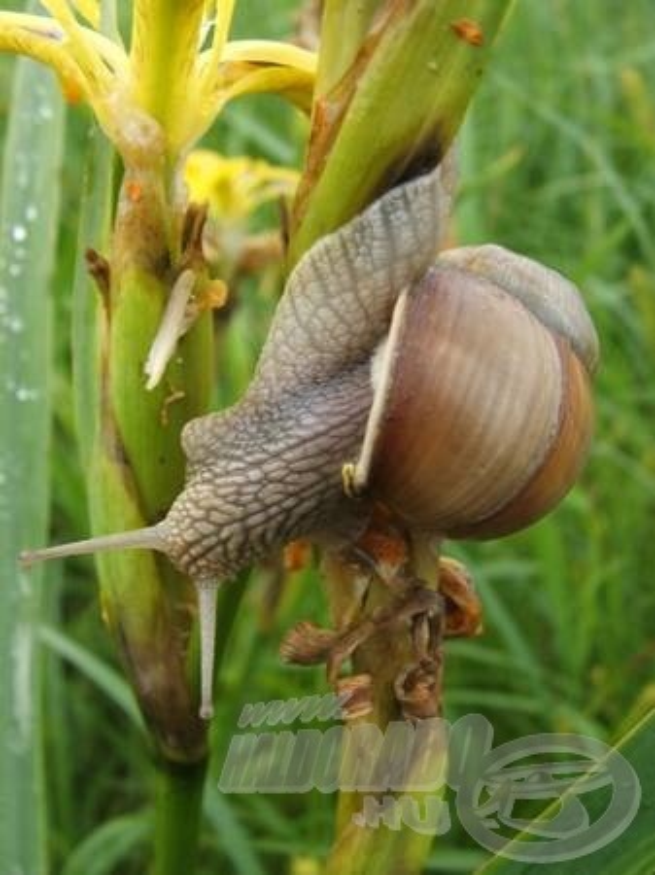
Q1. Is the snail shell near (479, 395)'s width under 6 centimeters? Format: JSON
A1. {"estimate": true}

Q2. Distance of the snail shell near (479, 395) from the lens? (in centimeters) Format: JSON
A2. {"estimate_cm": 31.3}

